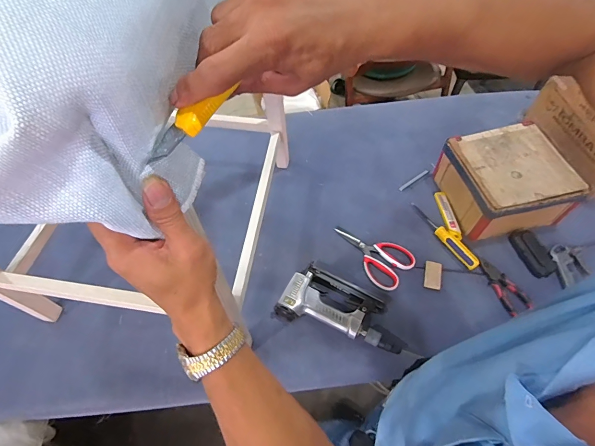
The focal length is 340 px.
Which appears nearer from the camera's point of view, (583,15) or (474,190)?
(583,15)

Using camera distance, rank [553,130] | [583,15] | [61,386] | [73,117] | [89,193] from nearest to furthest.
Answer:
[73,117]
[89,193]
[583,15]
[61,386]
[553,130]

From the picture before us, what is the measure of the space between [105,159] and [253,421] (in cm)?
23.5

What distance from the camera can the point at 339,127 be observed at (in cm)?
100.3

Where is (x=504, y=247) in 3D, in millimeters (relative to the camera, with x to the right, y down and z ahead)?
(471, 55, 777)

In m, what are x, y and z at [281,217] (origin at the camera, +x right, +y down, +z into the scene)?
(-0.040, -0.015, 0.839)

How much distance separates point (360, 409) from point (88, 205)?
1318mm

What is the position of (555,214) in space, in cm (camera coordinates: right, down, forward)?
(60.7, -2.1, 80.0)

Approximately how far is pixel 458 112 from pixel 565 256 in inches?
18.78

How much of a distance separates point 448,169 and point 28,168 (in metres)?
0.85

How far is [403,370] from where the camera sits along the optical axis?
65.0 centimetres

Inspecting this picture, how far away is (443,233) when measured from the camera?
796mm

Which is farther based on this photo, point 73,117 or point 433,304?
point 433,304

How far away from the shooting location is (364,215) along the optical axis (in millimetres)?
856

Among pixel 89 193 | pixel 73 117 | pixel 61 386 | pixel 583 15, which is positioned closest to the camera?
pixel 73 117

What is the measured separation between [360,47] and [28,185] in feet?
0.74

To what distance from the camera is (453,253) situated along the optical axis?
779 mm

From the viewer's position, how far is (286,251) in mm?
799

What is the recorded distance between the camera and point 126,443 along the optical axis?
118.2 cm

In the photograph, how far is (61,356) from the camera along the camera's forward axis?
2.287 ft

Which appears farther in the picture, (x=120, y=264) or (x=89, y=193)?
(x=120, y=264)

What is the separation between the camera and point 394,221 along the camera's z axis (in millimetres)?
839

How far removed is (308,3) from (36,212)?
0.21 metres
